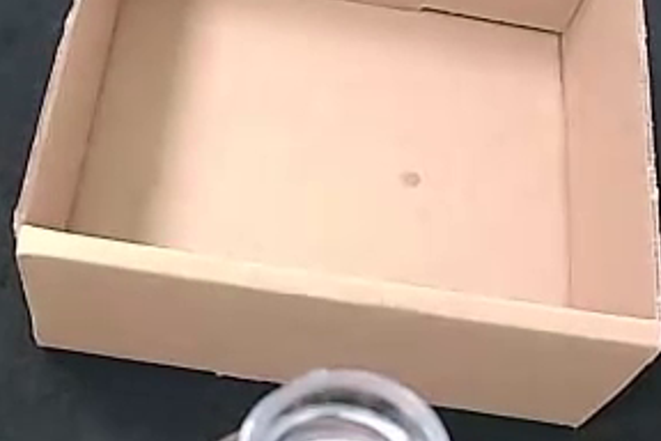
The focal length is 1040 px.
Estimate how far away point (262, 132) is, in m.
0.31
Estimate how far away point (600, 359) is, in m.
0.24
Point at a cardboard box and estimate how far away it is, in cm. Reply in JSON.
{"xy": [345, 136], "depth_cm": 31.3}
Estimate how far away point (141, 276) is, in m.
0.23
